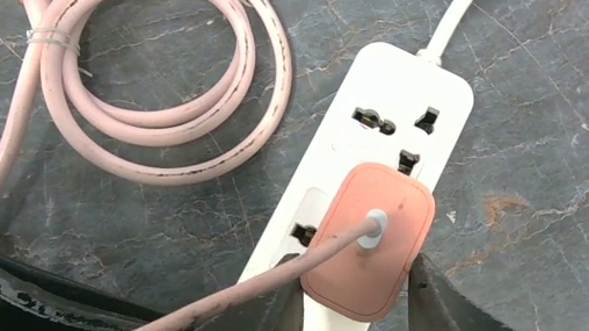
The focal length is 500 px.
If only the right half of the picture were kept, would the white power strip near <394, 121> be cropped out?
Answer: no
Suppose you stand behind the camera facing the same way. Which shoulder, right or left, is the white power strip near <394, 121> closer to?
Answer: right
